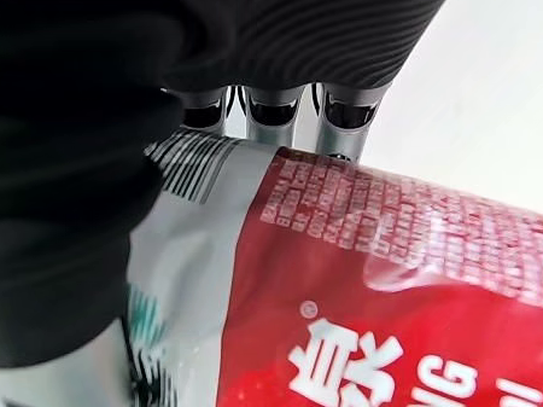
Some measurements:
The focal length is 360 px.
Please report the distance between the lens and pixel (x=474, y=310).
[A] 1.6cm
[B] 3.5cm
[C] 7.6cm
C
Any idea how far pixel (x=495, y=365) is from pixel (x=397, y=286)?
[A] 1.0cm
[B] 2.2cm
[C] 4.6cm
B
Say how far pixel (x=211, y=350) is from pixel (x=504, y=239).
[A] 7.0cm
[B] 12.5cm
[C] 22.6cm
A
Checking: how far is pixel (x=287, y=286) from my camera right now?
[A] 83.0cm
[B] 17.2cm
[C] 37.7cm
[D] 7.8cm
D
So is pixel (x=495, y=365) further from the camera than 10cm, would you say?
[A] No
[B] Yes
A
